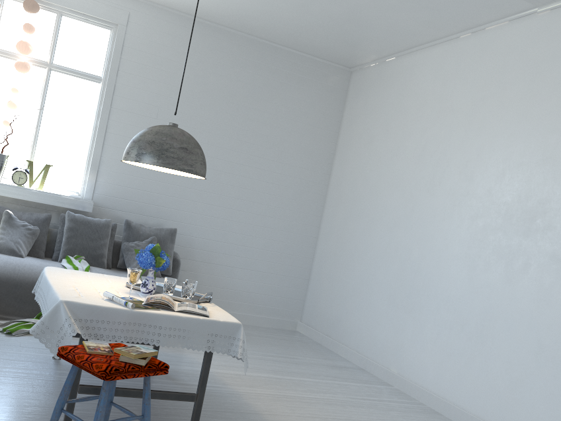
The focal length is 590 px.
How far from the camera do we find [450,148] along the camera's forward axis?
234 inches

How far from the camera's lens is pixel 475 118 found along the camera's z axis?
18.7ft

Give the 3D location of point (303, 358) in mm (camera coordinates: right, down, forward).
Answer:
(249, 1618, 6379)

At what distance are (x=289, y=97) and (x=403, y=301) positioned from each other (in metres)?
3.20

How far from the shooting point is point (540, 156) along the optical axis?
4.90 metres

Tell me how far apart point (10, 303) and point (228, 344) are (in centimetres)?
273

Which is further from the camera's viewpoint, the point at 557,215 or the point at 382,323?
the point at 382,323

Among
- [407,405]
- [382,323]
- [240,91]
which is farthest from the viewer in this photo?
[240,91]

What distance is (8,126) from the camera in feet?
21.0

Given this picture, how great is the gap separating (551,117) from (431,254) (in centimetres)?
171

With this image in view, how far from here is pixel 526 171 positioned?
5.00 meters

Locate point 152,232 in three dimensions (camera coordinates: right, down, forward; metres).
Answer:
(-1.49, 0.26, 6.77)

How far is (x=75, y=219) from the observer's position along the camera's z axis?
6.29m

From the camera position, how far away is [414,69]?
22.3ft

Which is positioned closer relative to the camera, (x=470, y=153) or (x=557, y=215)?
(x=557, y=215)

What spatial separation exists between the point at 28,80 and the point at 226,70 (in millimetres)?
2353

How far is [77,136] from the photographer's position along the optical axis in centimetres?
687

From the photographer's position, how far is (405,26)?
626cm

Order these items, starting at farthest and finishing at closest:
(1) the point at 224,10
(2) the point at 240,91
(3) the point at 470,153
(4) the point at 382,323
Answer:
1. (2) the point at 240,91
2. (1) the point at 224,10
3. (4) the point at 382,323
4. (3) the point at 470,153

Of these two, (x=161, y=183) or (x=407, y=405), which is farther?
(x=161, y=183)

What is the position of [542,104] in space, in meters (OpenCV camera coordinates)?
(2.19, -0.88, 4.99)

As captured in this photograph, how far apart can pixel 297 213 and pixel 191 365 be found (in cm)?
331

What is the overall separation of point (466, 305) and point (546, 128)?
1.66 meters
